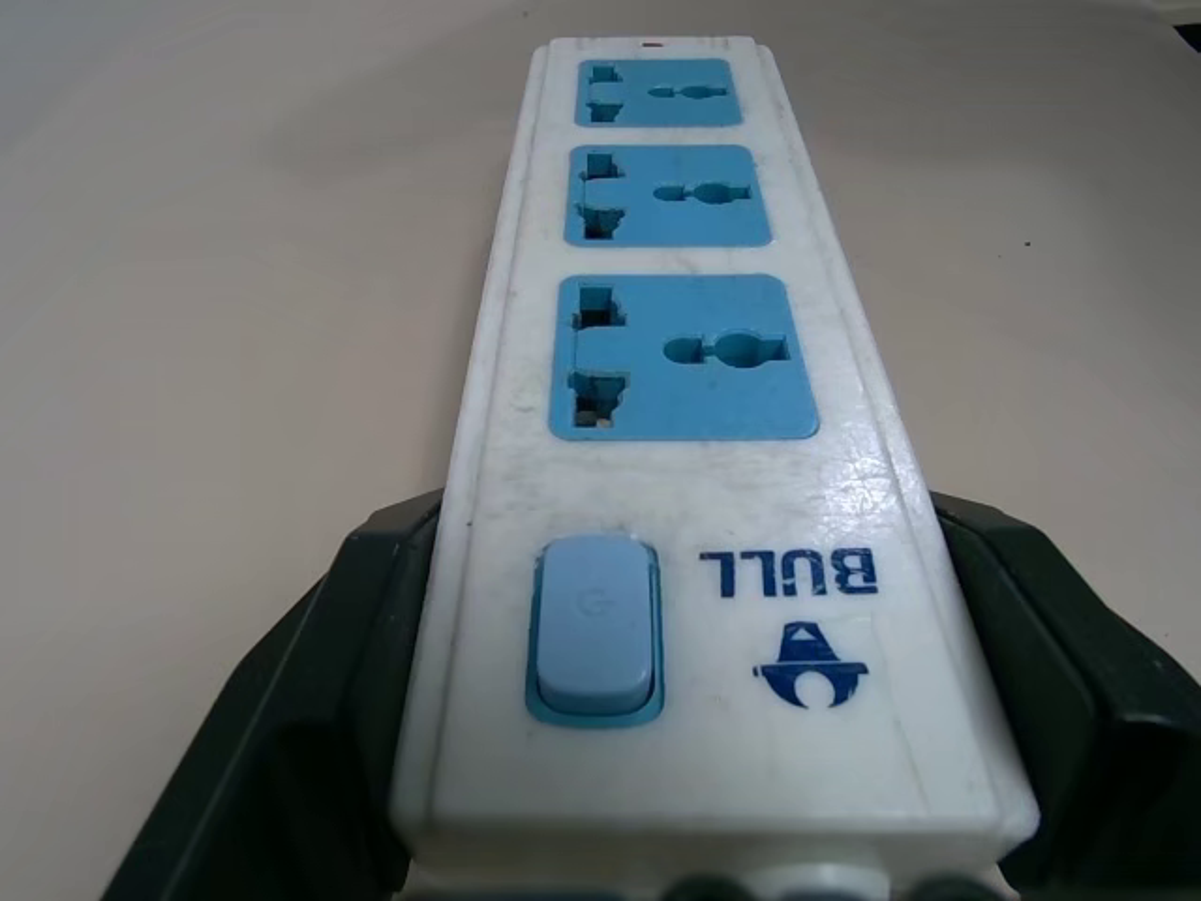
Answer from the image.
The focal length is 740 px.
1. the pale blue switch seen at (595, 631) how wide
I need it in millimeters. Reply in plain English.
The width across the pale blue switch seen at (595, 631) works out to 13 mm.
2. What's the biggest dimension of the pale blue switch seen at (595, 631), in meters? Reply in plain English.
The longest visible dimension of the pale blue switch seen at (595, 631) is 0.018 m.
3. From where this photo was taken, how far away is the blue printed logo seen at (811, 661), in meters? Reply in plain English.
The camera is separated from the blue printed logo seen at (811, 661) by 0.070 m.
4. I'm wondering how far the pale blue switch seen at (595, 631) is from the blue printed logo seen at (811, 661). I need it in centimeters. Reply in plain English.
The 3D distance between the blue printed logo seen at (811, 661) and the pale blue switch seen at (595, 631) comes to 2.1 cm.
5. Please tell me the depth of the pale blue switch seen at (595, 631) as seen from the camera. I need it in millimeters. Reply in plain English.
The pale blue switch seen at (595, 631) has a depth from the camera of 69 mm.
